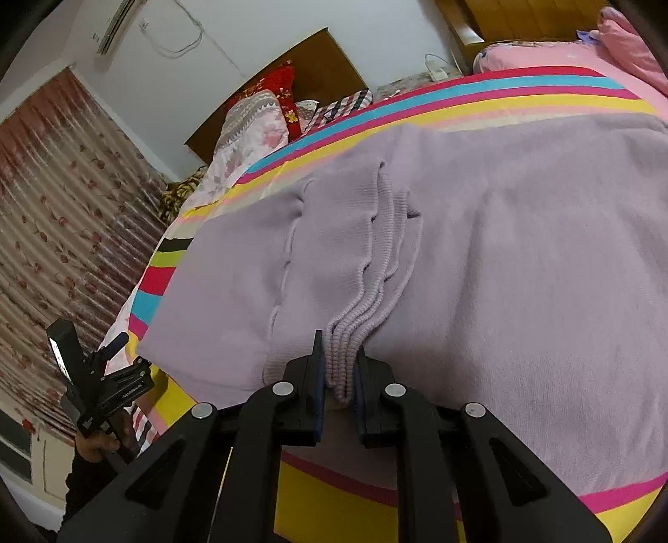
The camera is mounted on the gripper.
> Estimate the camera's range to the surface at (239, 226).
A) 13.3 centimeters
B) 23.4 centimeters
B)
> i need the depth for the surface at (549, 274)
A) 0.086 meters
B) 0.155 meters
A)
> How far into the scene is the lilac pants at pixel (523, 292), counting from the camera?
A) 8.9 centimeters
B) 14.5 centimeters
A)
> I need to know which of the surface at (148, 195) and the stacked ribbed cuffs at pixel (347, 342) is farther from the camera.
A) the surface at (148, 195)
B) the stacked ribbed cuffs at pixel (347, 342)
A)
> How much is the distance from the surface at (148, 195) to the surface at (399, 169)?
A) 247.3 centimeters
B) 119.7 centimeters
A)
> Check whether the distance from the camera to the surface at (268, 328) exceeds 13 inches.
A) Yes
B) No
B)
